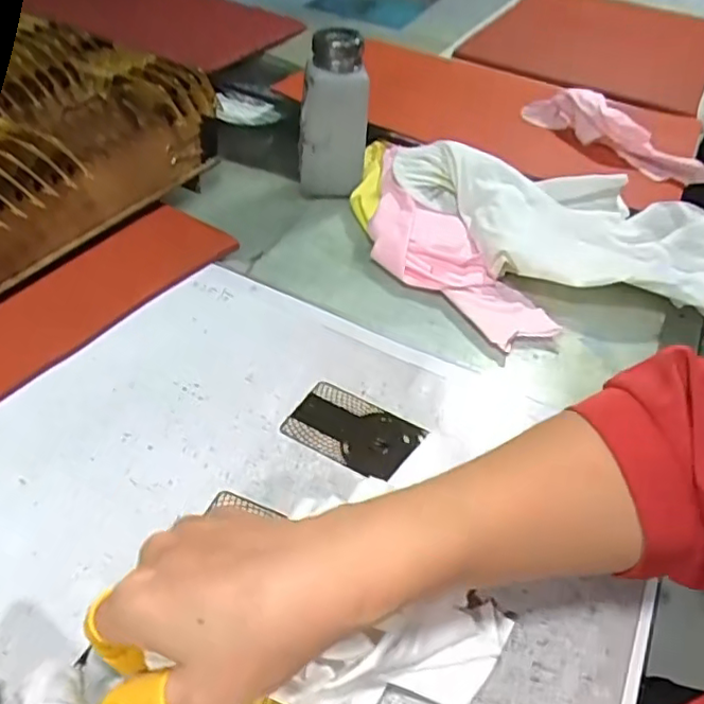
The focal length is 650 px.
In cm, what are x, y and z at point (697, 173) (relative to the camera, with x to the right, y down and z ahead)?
(30.1, -15.6, 56.3)

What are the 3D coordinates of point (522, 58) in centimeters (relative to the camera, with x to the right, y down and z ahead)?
(27.6, -47.5, 104.6)

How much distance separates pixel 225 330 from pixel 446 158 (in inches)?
9.81

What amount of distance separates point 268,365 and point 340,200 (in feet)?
0.71

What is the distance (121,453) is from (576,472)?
232 mm

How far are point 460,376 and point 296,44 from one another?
512 mm

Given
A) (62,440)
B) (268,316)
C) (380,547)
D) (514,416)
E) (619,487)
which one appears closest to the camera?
(380,547)

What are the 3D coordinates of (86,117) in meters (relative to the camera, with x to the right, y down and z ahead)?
(-0.196, -0.173, 0.477)

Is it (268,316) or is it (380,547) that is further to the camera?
(268,316)

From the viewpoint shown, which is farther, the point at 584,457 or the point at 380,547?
the point at 584,457

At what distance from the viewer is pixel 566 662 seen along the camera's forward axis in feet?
0.95

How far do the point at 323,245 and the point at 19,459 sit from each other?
273 millimetres

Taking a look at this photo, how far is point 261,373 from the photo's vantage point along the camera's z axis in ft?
1.33

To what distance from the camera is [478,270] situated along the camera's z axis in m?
0.49

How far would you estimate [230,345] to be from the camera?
1.387 feet

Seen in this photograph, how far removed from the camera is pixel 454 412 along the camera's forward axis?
1.295 feet

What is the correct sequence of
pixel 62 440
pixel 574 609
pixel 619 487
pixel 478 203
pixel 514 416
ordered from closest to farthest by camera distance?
pixel 619 487 → pixel 574 609 → pixel 62 440 → pixel 514 416 → pixel 478 203

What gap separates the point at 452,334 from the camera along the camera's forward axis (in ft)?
1.48

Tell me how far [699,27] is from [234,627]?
1.10 m

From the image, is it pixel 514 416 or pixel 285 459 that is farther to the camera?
pixel 514 416

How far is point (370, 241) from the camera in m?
0.52

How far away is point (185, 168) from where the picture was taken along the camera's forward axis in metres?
0.53

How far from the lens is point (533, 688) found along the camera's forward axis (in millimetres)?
280
